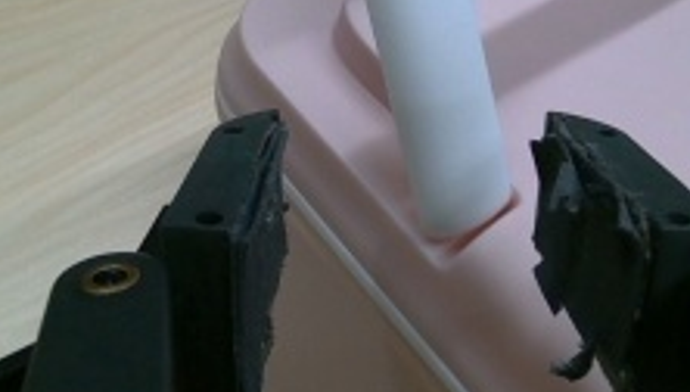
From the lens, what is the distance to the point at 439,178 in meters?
0.126

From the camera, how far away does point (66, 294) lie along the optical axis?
0.068 meters

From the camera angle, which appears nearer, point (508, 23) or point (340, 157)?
point (340, 157)

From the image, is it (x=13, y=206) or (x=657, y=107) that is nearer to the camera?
(x=657, y=107)

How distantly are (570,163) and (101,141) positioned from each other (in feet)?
0.823

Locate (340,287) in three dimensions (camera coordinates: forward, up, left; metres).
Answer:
(0.153, -0.020, 0.001)

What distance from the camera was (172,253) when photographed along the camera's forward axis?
0.240 ft

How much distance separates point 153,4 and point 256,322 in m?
0.310

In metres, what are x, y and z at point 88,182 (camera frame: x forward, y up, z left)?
(0.286, 0.006, 0.108)

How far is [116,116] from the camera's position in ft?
1.012

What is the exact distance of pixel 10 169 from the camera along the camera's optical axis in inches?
11.06

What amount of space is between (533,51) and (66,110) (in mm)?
220

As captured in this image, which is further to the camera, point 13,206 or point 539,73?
point 13,206

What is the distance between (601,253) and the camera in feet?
0.274

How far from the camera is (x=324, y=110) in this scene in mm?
149

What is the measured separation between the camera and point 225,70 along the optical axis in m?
0.167

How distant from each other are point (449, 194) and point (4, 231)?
206 mm

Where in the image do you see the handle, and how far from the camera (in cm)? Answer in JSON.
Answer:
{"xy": [461, 182], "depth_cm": 12.7}
